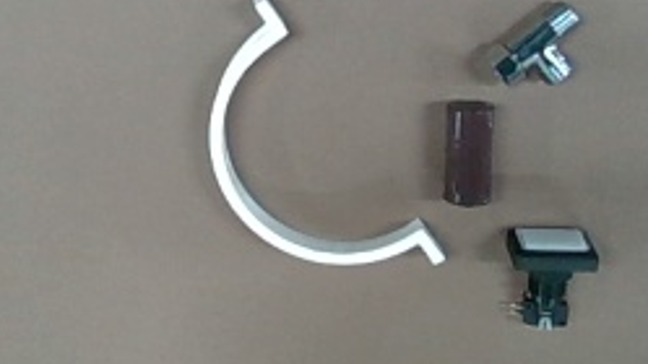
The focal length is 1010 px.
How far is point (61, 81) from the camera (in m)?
0.64
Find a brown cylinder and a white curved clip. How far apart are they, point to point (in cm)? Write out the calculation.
Brown cylinder: pixel (469, 120), depth ~ 60.6 cm
White curved clip: pixel (290, 240), depth ~ 63.1 cm
Offset across the image ~ 13.1 cm
Depth offset = 63.1 - 60.6 = 2.5 cm
Distance = sqrt(offset across the image**2 + depth offset**2) = sqrt(13.1**2 + 2.5**2) = 13.3 cm
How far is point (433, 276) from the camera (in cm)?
64.9
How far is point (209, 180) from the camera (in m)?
0.65
